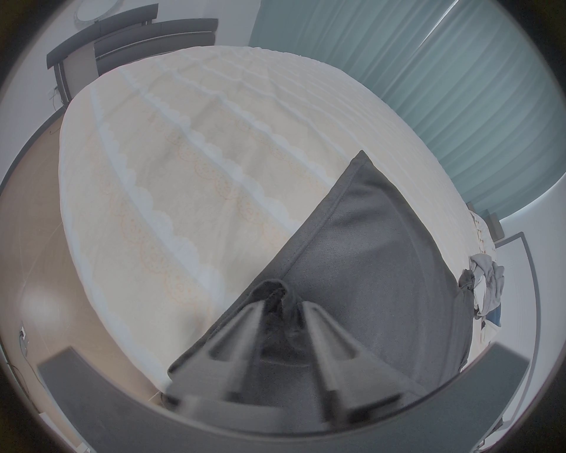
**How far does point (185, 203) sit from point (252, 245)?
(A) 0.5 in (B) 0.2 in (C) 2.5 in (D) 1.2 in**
(C)

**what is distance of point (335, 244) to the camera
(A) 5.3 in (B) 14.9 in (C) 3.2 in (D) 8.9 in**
(A)

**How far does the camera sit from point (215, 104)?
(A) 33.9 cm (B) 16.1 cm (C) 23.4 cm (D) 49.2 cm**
(B)

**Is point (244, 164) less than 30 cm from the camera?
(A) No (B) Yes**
(B)

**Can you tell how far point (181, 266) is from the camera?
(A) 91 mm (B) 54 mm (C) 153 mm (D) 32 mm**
(A)

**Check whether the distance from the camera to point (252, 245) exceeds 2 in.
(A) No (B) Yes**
(B)

